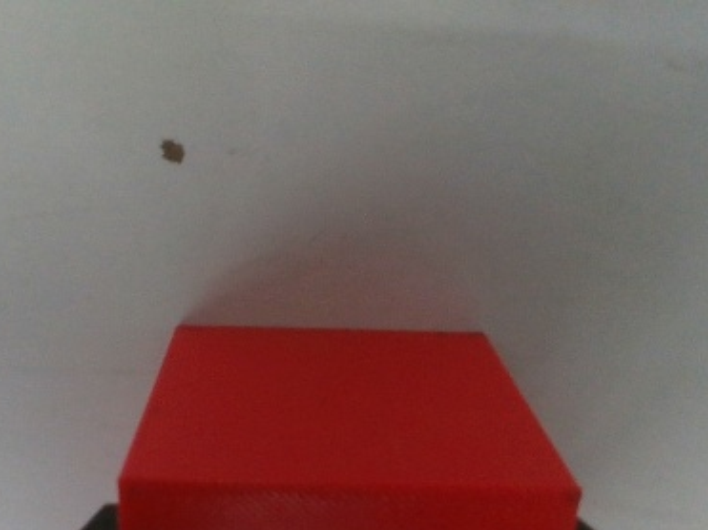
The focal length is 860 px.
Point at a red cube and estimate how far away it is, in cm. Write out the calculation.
Pixel: (350, 494)
Edges: (121, 506), (575, 506)
Span in pixels = 575 - 121 = 454 px
Real span ~ 5.1 cm
Depth = focal length * real span / span in pixels = 860 * 5.1 / 454 = 9.7 cm
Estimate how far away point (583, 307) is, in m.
0.143
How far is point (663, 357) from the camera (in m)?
0.147
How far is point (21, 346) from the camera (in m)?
0.146
